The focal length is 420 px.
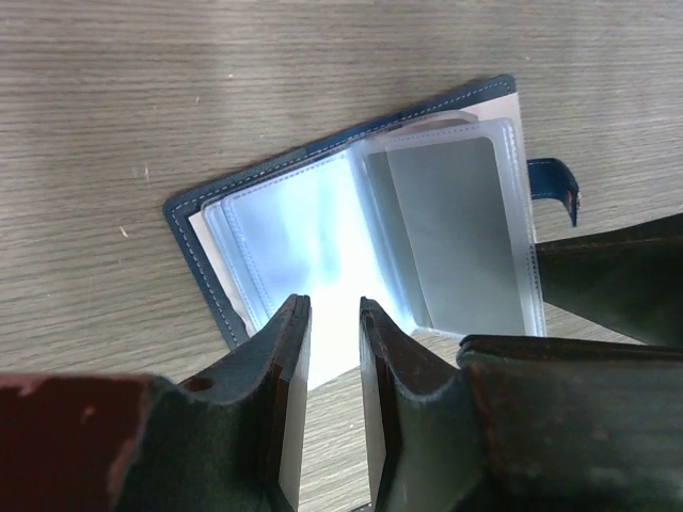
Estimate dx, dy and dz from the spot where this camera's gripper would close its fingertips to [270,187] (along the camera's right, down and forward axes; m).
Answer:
(-0.024, -0.045, 0.009)

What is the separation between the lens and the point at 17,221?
13.3 cm

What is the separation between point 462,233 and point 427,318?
5.2 cm

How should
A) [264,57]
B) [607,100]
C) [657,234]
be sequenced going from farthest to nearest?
[607,100]
[264,57]
[657,234]

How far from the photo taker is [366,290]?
0.621 ft

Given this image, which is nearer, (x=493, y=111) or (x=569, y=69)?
(x=493, y=111)

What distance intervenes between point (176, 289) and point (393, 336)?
0.095 meters

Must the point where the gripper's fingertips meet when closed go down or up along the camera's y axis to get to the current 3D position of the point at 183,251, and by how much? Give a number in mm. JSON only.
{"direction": "up", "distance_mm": 21}

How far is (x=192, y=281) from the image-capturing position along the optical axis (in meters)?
0.161

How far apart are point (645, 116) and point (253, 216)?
0.232 metres

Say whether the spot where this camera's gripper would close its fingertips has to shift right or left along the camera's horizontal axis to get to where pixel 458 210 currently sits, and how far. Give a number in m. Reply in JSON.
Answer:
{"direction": "right", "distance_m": 0.047}

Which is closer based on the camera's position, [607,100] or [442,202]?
[442,202]

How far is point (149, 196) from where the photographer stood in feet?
0.483

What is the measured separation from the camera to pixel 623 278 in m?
0.137

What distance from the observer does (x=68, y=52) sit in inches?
5.00

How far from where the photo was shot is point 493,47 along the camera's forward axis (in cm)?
18.6

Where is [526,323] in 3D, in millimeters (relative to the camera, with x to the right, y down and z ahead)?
(73, 26, 165)

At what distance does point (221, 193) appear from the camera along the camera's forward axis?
154 mm

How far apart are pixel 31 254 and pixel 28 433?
0.439 ft

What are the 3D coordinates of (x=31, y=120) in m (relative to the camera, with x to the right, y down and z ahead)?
(-0.096, -0.043, 0.128)

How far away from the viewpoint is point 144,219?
0.148 meters

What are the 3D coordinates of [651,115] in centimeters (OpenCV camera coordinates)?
(17.9, -8.3, 24.0)

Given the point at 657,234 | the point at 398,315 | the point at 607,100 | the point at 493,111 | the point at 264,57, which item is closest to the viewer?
the point at 657,234

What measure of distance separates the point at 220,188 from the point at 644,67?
23.6cm

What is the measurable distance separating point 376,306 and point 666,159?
9.42 inches

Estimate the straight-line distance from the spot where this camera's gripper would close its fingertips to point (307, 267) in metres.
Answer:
0.030

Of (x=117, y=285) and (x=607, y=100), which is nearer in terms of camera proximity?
(x=117, y=285)
